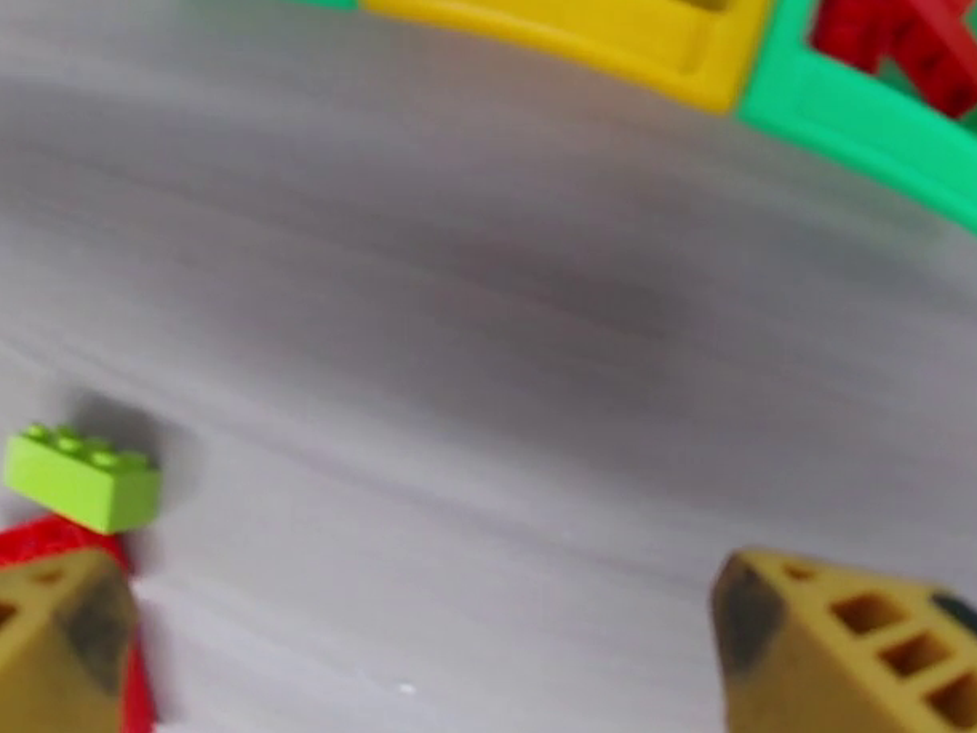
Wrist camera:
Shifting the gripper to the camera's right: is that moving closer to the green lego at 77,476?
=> no
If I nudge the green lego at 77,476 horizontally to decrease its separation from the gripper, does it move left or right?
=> right
